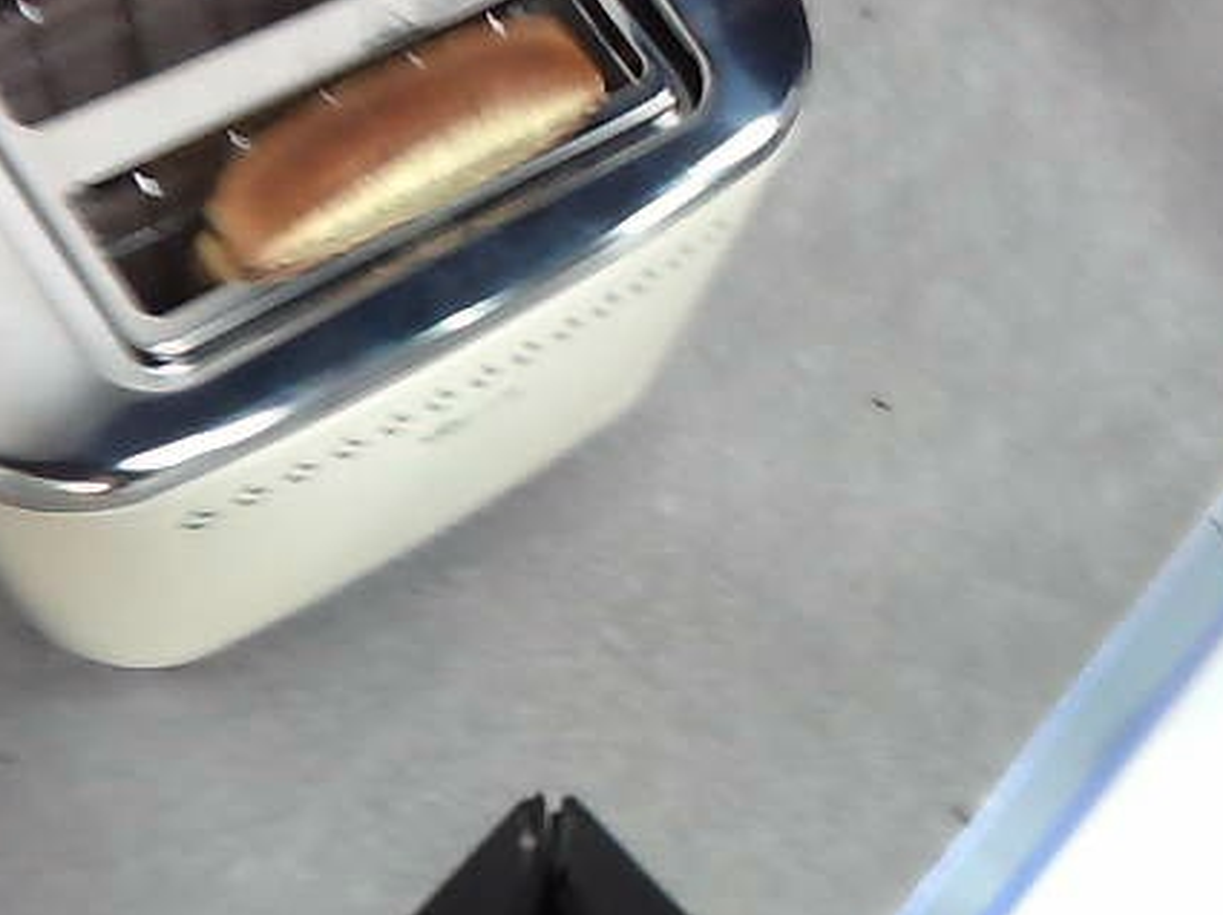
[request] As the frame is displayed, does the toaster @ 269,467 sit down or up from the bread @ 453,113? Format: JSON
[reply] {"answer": "down"}
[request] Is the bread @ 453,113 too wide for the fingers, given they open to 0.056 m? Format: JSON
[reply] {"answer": false}
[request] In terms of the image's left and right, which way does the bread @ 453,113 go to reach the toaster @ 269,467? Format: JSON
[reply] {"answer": "left"}
